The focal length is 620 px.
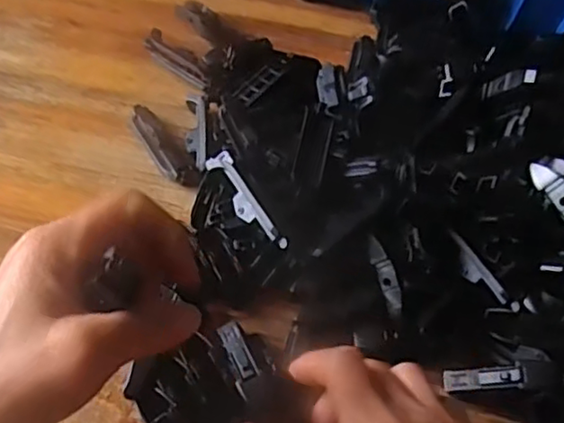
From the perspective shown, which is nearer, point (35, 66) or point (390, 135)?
point (390, 135)

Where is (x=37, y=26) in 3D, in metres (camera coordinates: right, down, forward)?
(-0.191, -0.144, 0.474)

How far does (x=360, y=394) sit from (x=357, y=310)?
0.311 ft

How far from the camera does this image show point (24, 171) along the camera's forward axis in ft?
1.30

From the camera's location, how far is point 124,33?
0.49 m

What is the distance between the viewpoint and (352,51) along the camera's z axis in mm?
500

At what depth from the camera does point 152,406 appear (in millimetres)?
306

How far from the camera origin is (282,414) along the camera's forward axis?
310 mm

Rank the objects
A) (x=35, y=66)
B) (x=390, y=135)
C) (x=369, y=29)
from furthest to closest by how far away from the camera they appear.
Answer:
(x=369, y=29)
(x=35, y=66)
(x=390, y=135)

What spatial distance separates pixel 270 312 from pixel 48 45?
10.84 inches

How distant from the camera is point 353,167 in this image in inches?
15.04

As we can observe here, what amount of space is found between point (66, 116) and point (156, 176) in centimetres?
8.3

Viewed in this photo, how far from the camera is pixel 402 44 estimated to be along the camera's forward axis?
490 millimetres

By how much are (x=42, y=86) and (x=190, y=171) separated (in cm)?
13.7

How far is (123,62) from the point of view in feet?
1.53

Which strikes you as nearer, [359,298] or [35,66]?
[359,298]

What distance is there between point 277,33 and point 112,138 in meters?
0.17

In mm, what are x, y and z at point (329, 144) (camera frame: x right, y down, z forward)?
(27, -40, 389)

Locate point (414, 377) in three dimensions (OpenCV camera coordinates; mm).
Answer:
(60, 77, 296)

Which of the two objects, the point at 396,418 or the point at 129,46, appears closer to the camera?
the point at 396,418

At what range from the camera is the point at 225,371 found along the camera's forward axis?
0.32m

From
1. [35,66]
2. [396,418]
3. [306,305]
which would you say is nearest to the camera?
[396,418]
